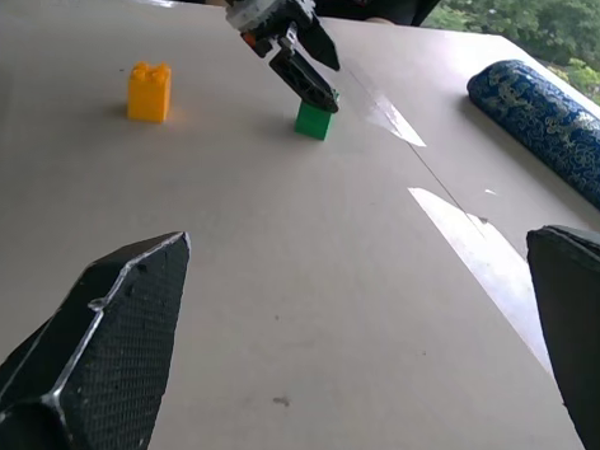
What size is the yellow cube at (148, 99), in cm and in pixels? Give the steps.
Physical span ≈ 4.7 cm
Endpoints: (147, 120), (151, 66)
Apparent span = √((151 - 147)² + (120 - 66)²) = 54 px
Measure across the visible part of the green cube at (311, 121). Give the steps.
Physical span ≈ 2.9 cm
Endpoints: (297, 117), (328, 127)
Apparent span = √((328 - 297)² + (127 - 117)²) = 33 px
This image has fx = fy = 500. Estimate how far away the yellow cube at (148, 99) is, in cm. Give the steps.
Distance from the camera = focal length × physical span / apparent span = 500 × 4.7 / 54 = 43.5 cm
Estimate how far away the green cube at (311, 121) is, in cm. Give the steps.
Distance from the camera = focal length × physical span / apparent span = 500 × 2.9 / 33 = 43.9 cm
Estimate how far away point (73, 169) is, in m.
0.362
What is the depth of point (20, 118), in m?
0.393
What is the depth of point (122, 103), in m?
0.441
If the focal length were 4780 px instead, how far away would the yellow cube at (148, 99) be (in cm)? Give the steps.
Distance from the camera = focal length × physical span / apparent span = 4780 × 4.7 / 54 = 416.0 cm
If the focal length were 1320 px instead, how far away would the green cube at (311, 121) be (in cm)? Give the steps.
Distance from the camera = focal length × physical span / apparent span = 1320 × 2.9 / 33 = 116.0 cm
